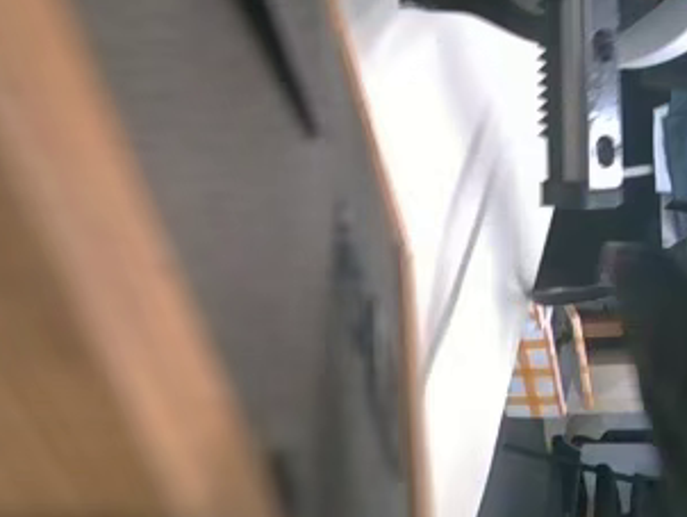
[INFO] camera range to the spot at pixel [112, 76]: 0.060m.
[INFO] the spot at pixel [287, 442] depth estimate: 0.079m.
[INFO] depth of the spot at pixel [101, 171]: 0.055m.
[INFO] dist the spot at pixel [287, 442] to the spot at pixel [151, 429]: 0.027m.
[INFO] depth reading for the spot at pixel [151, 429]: 0.054m.
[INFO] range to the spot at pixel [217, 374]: 0.065m.
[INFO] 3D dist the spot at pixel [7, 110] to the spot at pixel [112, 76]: 0.013m.
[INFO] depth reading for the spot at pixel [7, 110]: 0.048m.
